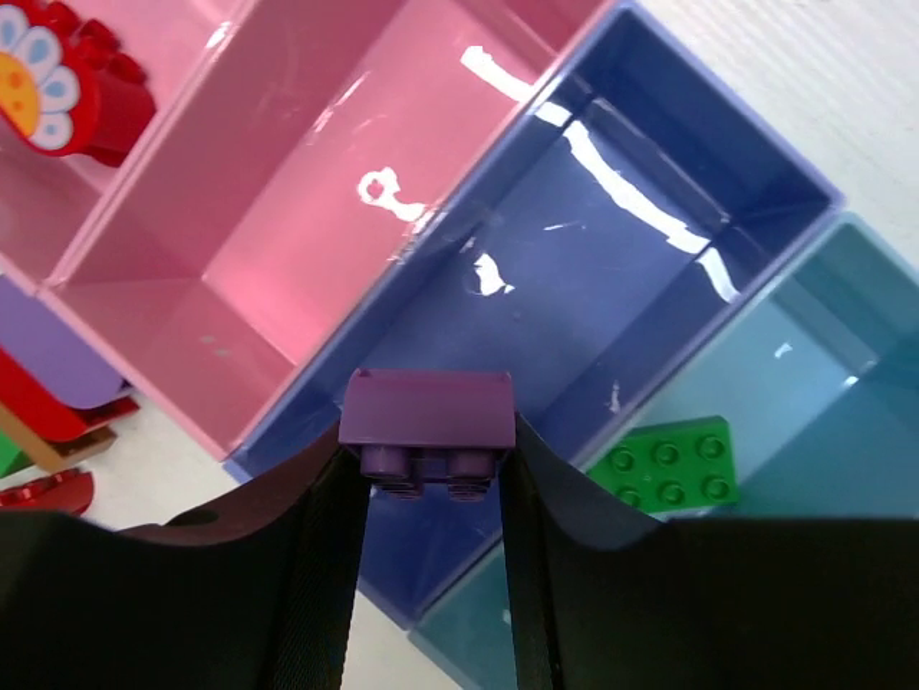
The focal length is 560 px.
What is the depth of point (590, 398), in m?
0.186
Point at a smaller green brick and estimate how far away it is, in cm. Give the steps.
Pixel: (665, 466)
Endpoints: (654, 425), (666, 510)
Apparent size = √((666 - 654)² + (510 - 425)²) = 86 px
True size ≈ 3.3 cm
Distance = focal length · true size / apparent size = 560 · 3.3 / 86 = 21.5 cm
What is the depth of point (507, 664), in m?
0.183
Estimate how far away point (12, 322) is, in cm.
21.7
